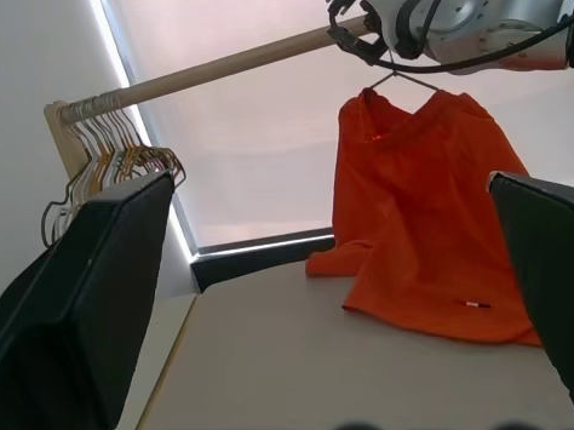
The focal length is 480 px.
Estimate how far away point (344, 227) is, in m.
0.669
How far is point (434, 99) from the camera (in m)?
0.574
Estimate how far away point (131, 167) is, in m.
0.699
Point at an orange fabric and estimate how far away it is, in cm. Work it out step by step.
Pixel: (419, 235)
Edge pixels: (421, 331), (435, 93)
Apparent size = √((435 - 421)² + (331 - 93)²) = 238 px
Physical size ≈ 27.4 cm
Depth = focal length × physical size / apparent size = 480 × 27.4 / 238 = 55.3 cm
